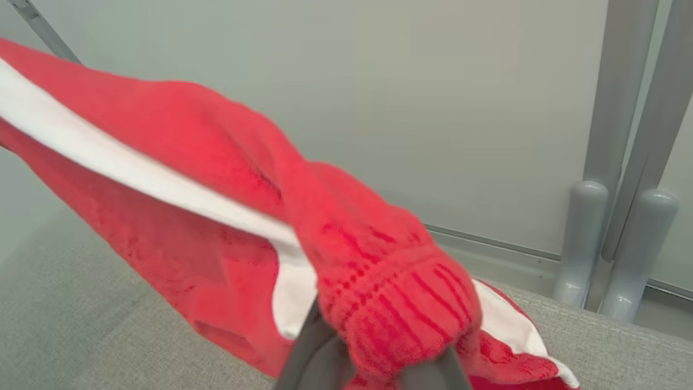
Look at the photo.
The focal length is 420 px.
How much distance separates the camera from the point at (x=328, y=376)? approx. 6.8cm
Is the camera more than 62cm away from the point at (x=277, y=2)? no
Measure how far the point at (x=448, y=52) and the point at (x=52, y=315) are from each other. approx. 45.8cm
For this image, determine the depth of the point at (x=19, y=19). approx. 79.5cm
